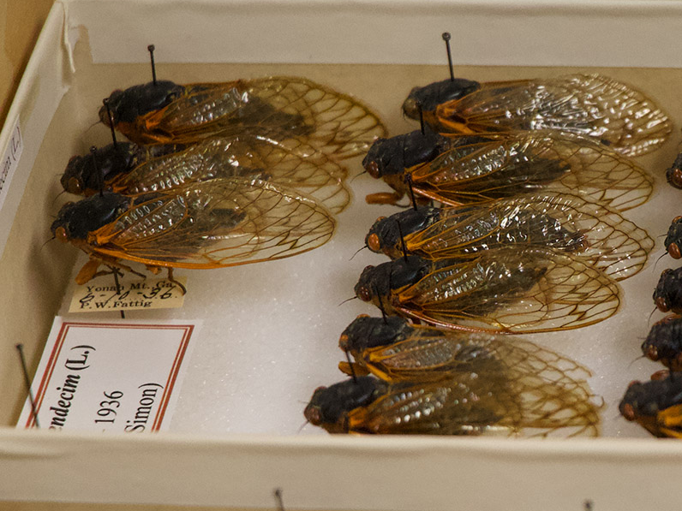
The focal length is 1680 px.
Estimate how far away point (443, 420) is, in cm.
20.1
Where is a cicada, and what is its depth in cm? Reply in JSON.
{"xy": [243, 112], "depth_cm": 23.9}
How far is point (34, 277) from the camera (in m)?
0.226
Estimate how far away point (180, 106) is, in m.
0.238
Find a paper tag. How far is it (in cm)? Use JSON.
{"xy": [109, 377], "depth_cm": 21.9}
